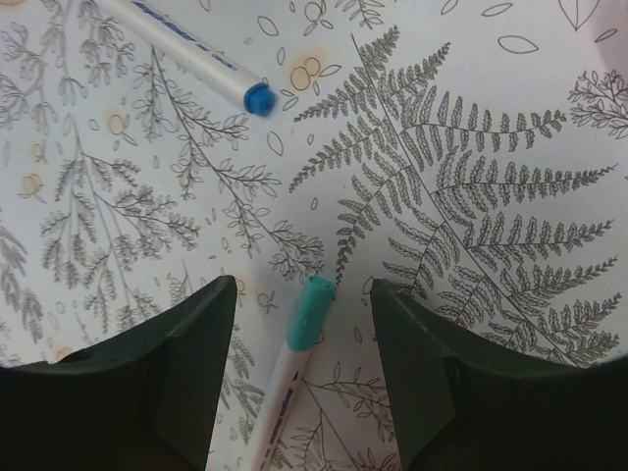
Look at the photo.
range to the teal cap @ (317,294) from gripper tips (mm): 11
